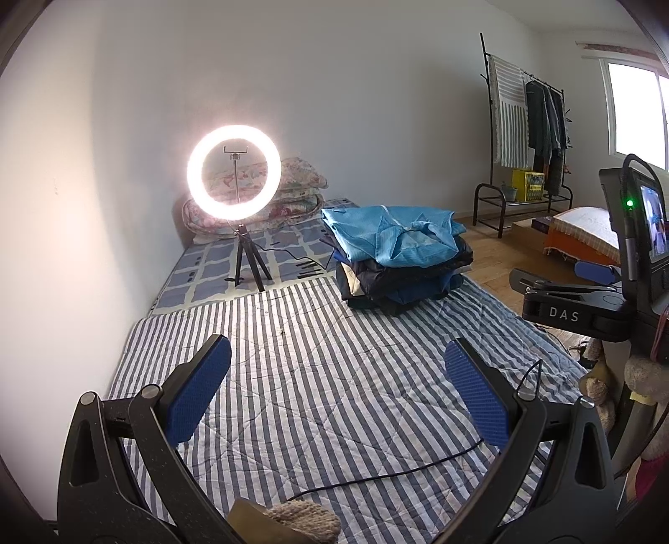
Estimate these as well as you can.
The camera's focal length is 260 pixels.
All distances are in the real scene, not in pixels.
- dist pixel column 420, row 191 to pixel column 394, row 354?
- 1.762 m.
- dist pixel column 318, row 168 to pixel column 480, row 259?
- 1.235 m.
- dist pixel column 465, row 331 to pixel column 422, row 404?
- 0.217 m.
